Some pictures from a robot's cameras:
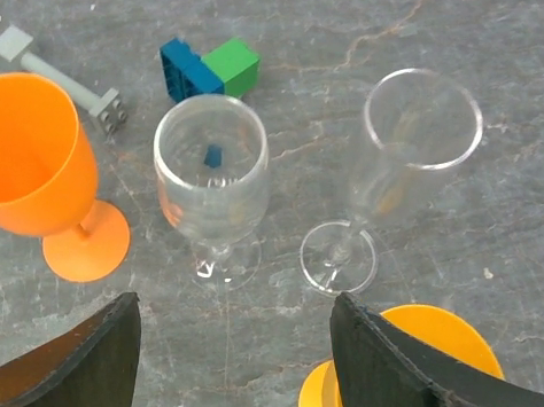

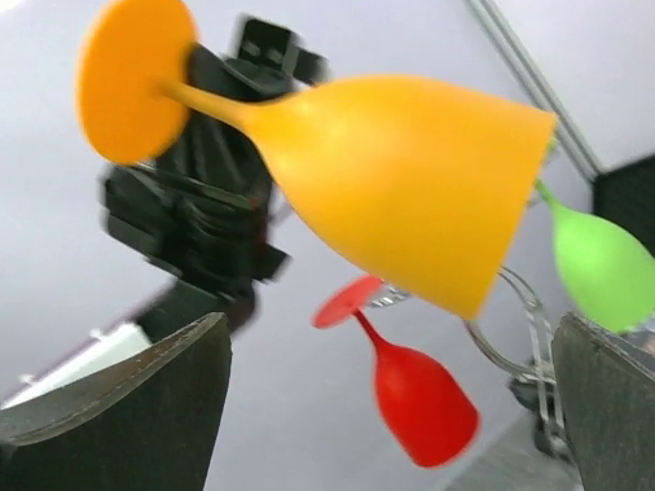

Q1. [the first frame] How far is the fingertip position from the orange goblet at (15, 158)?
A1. 24 cm

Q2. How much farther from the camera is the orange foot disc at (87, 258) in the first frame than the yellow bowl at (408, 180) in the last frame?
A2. 23 cm

